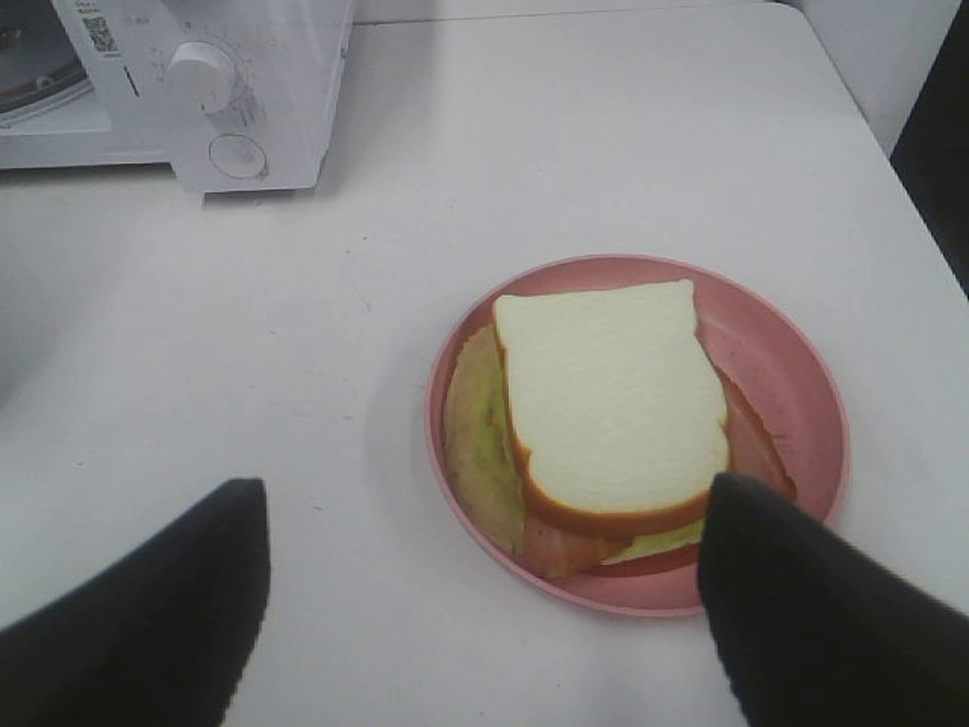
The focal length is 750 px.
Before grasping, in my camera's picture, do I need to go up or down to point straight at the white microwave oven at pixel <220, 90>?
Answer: up
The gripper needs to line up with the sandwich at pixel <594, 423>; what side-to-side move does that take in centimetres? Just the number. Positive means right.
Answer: +5.5
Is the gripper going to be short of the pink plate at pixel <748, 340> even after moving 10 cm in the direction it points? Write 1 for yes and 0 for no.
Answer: 1
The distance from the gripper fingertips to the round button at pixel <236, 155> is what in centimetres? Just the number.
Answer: 43.5
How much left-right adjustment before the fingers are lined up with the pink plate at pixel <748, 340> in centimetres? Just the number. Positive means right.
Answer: +15.4
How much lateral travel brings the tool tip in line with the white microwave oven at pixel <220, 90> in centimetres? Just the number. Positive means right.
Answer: -14.6
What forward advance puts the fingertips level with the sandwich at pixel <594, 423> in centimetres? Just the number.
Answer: 21.0
